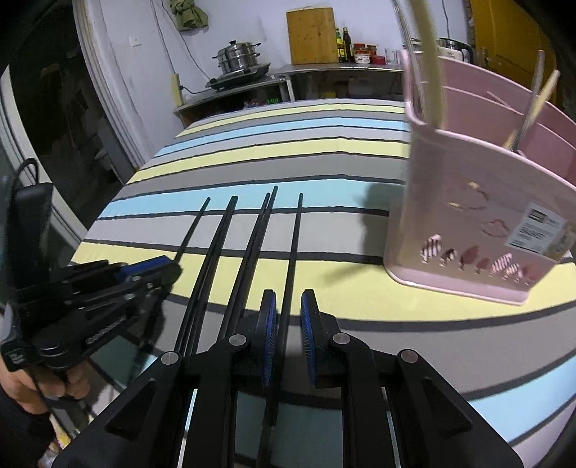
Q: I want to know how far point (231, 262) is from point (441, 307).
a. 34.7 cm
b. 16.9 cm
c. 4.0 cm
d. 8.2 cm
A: b
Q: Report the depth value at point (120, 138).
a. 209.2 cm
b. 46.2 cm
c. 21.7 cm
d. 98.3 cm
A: d
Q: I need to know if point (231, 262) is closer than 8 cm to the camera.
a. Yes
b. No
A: b
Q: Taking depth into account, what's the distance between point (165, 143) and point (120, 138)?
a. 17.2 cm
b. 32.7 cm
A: b
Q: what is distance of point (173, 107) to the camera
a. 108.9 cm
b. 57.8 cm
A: a
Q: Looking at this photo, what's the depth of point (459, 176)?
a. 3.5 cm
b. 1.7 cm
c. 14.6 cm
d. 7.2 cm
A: d
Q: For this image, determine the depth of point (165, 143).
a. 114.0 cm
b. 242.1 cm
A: a
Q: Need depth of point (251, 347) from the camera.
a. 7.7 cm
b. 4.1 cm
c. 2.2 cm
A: a
